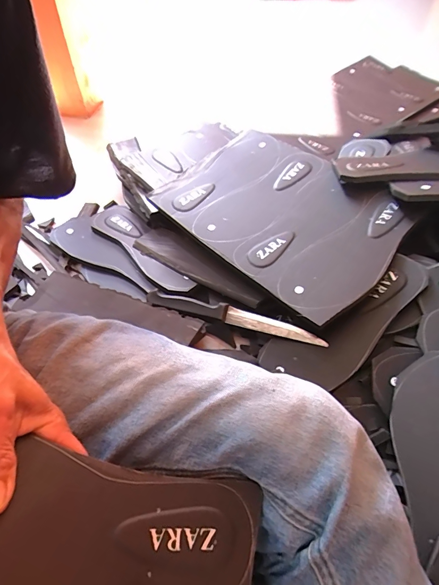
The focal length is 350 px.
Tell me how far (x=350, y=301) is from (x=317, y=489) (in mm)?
239

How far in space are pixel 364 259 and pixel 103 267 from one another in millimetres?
394

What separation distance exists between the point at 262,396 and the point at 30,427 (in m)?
0.16

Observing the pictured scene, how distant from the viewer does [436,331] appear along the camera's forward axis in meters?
0.40

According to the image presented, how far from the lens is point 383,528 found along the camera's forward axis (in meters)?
0.24

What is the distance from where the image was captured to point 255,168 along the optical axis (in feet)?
1.90

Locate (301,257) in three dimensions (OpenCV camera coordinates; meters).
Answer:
(0.111, -0.047, 0.466)

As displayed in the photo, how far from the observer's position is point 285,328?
0.46m

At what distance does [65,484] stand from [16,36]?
0.30 metres

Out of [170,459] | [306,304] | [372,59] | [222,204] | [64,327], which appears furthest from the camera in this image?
[372,59]

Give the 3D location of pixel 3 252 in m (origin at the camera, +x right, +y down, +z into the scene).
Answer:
(-0.203, -0.038, 0.325)

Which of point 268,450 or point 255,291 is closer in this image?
point 268,450

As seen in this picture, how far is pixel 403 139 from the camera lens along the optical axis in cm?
58.1

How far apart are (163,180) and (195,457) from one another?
481mm

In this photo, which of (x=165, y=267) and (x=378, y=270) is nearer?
(x=378, y=270)

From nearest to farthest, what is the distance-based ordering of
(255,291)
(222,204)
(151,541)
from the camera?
(151,541) < (255,291) < (222,204)

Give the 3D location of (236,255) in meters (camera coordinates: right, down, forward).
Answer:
(0.024, -0.052, 0.479)

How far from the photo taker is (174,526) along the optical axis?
0.23 m

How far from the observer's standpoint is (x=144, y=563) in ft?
0.73

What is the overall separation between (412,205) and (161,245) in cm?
37.2

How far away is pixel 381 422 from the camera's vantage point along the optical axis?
15.48 inches

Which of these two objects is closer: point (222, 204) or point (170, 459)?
point (170, 459)

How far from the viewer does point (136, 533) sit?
226 mm
